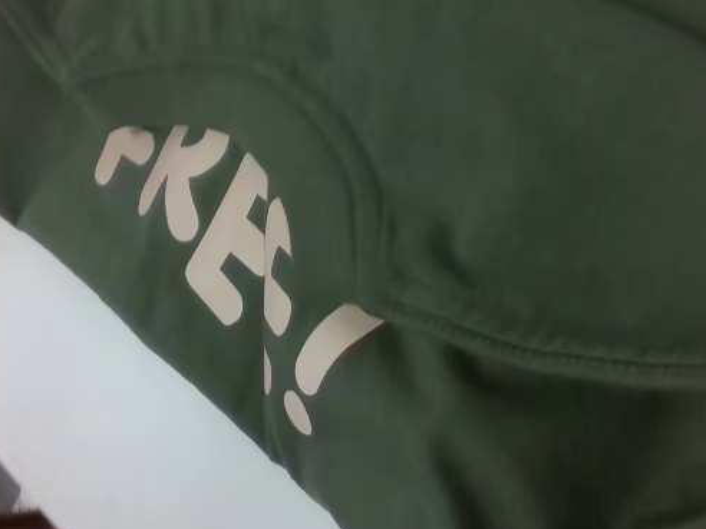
Seen from the camera, pixel (210,452) lies at a depth of 11 inches.
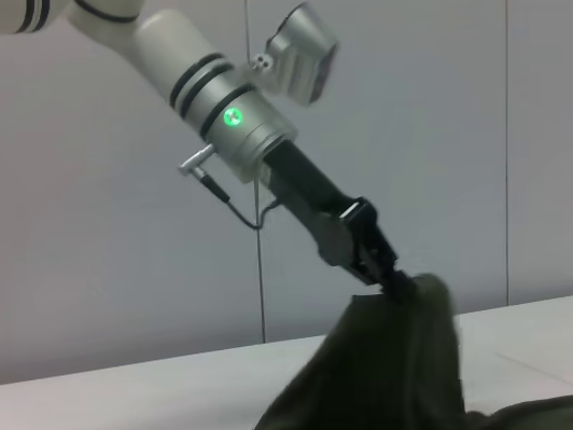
Seen from the camera, the pale wall at (106,288) lies at a depth of 32 inches.
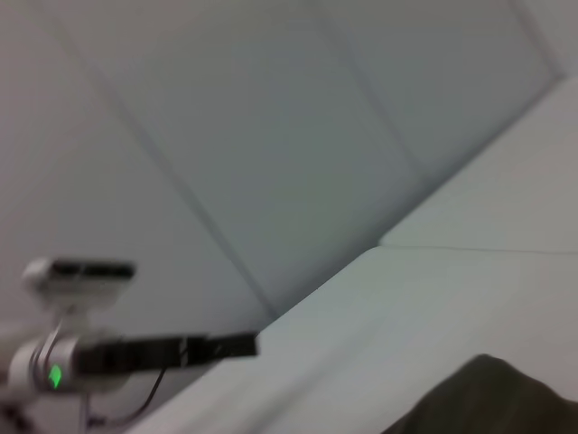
Seen from the camera, pixel (112,420) lies at a depth of 33 inches.
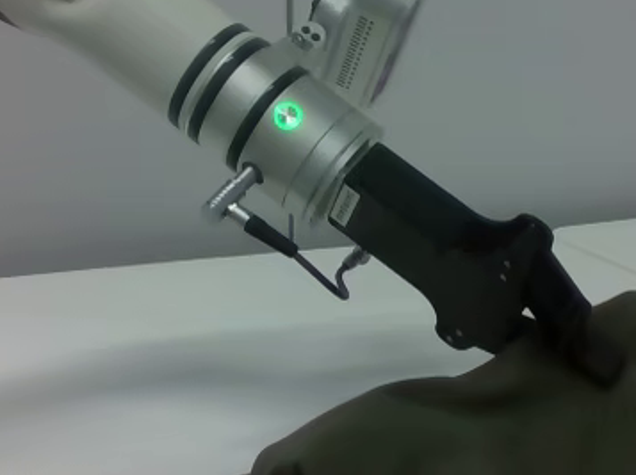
Seen from the camera, pixel (510,310) lies at a depth of 18 inches.
